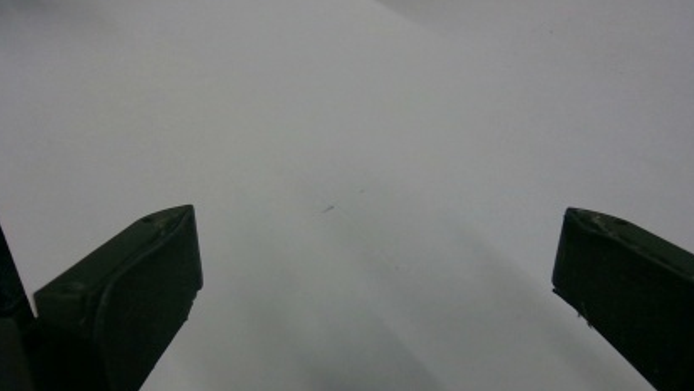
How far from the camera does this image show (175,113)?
208 mm

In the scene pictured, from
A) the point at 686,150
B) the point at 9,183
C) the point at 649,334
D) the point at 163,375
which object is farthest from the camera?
the point at 686,150

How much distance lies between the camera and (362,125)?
0.206 m

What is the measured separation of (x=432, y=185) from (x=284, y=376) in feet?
0.359

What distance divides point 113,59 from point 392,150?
192mm

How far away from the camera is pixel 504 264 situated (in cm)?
16.0

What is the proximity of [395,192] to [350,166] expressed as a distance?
2.7cm

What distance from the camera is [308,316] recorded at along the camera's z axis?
145 millimetres

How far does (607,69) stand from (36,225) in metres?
0.337

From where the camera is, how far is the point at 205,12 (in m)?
0.270

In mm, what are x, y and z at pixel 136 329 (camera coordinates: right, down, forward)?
(-37, 23, 63)

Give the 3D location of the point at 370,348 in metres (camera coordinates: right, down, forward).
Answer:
(0.009, 0.058, 0.139)

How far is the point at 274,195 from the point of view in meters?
0.178

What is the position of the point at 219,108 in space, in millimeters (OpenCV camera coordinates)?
(-74, -51, 212)

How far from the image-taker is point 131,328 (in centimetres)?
6.2

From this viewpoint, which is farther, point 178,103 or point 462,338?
point 178,103

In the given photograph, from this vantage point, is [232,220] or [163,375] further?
[232,220]

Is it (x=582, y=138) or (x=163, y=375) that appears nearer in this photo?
(x=163, y=375)

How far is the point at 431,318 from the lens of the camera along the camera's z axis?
14.6cm

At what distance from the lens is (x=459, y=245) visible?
164mm

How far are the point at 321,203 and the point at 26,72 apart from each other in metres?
0.211

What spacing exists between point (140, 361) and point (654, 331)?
93 millimetres

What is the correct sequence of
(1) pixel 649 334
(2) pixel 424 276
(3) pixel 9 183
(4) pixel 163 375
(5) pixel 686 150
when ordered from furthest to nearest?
(5) pixel 686 150
(3) pixel 9 183
(2) pixel 424 276
(4) pixel 163 375
(1) pixel 649 334
